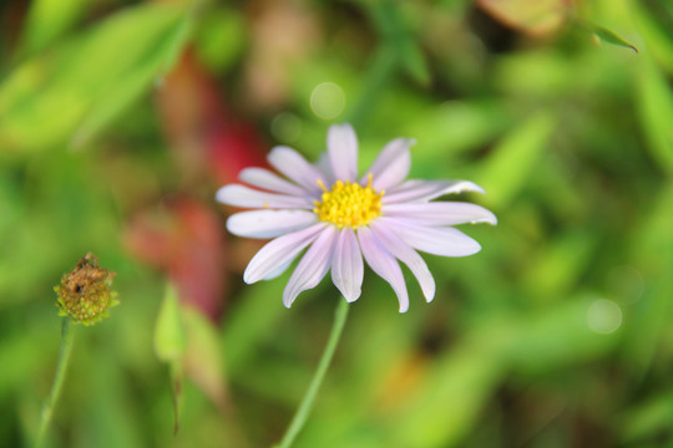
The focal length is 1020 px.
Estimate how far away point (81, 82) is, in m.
0.174
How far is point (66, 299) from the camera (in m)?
0.120
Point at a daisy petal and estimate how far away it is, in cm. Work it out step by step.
Pixel: (441, 213)
Endpoints: (383, 209), (496, 218)
Size in the image = sqrt((496 - 383)^2 + (218 - 209)^2) = 113 px
Physical size ≈ 1.5 cm
Distance = focal length * physical size / size in the image = 1020 * 1.5 / 113 = 13.5 cm
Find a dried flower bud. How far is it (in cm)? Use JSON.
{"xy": [86, 291], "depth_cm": 12.0}
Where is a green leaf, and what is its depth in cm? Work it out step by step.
Pixel: (515, 159)
Endpoints: (486, 200), (546, 113)
Size in the image = sqrt((546 - 486)^2 + (200 - 113)^2) = 106 px
Physical size ≈ 1.9 cm
Distance = focal length * physical size / size in the image = 1020 * 1.9 / 106 = 18.3 cm
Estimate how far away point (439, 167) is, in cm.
17.9
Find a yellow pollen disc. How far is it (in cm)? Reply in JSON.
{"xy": [349, 204], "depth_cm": 13.9}
